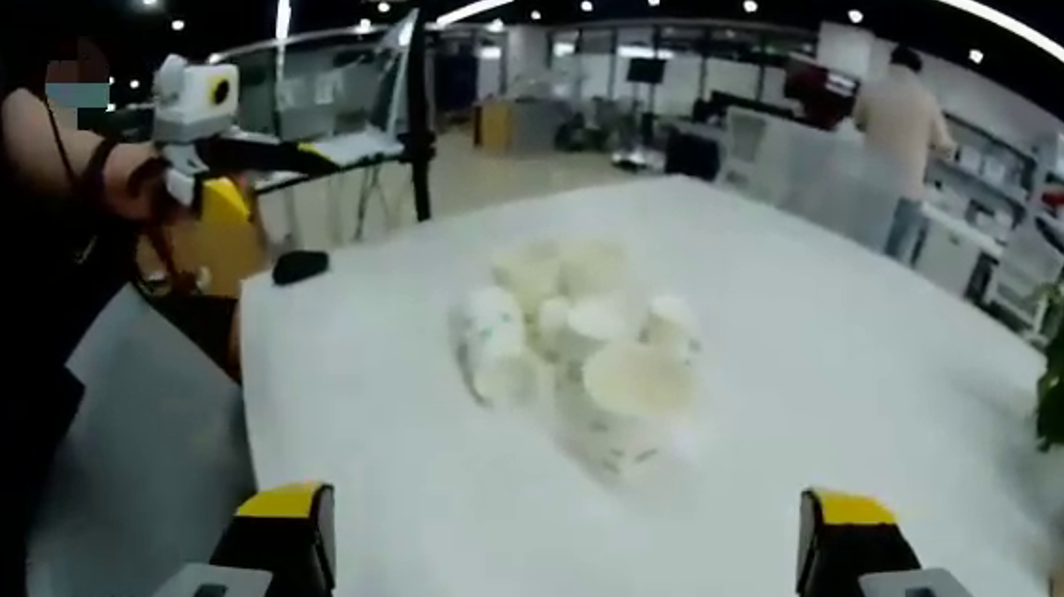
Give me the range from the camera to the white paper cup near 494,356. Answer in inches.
The camera is 12.6 in from the white paper cup near 494,356.
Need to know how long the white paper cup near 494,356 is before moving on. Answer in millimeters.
Somewhere around 106 mm.
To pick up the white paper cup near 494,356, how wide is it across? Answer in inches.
Probably around 2.3 in.
